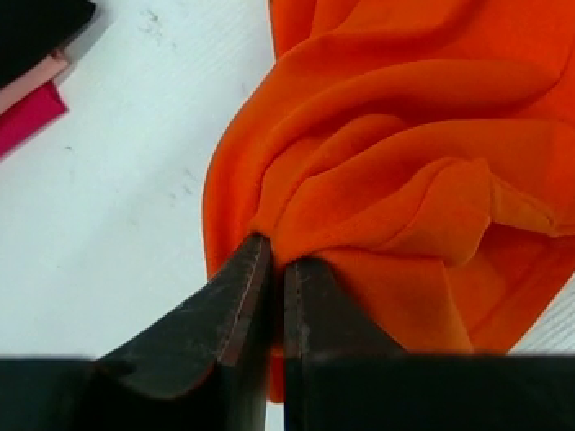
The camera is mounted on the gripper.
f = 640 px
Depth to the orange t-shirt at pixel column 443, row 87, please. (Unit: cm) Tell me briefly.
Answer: Somewhere near 28.2 cm.
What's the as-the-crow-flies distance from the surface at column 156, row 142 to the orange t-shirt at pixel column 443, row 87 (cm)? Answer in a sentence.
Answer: The distance is about 17.7 cm.
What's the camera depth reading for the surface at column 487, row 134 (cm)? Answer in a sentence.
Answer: It's 27.5 cm away.
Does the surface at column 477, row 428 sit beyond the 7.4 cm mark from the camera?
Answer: no
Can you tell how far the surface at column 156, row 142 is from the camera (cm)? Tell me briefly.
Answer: Approximately 37.8 cm.
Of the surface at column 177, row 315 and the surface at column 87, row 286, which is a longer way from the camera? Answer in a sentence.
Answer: The surface at column 87, row 286, it's more distant.
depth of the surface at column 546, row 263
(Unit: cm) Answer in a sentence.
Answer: I'd say 30.2 cm.
